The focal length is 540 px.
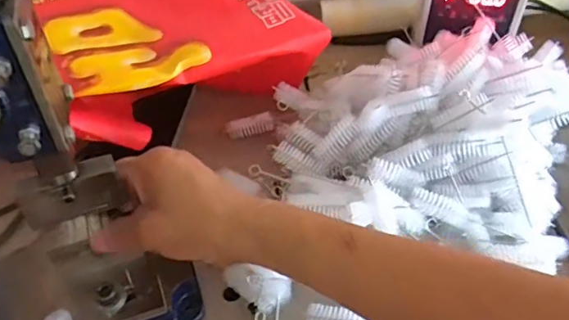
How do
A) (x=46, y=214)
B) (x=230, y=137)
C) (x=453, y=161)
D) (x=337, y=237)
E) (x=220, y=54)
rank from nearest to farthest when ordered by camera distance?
(x=337, y=237), (x=46, y=214), (x=453, y=161), (x=220, y=54), (x=230, y=137)

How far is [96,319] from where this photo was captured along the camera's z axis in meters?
0.401

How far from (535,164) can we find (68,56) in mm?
427

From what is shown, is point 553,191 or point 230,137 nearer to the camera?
point 553,191

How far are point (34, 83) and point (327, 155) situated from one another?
280mm

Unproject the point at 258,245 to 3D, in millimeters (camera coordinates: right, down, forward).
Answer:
(-16, 53, 336)

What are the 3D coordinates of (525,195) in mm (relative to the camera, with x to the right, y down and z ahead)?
(207, 30, 464)

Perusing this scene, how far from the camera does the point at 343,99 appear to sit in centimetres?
52.8

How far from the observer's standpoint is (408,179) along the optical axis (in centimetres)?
46.2

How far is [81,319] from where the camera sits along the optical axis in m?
0.404

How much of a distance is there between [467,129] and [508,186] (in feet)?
0.200

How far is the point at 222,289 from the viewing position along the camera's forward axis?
457mm

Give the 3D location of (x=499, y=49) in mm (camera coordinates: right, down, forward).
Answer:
(222, -114, 555)

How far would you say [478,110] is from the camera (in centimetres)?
45.4

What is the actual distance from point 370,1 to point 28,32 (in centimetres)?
50.9

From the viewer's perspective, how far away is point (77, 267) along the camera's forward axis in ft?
1.419

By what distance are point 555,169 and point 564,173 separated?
0.011 m

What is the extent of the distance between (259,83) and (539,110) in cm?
28.0

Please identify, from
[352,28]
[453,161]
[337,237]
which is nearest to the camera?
[337,237]

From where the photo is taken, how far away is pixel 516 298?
0.270 m

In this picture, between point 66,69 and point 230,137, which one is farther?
point 230,137

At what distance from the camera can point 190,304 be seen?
436 mm

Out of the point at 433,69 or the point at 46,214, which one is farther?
the point at 433,69
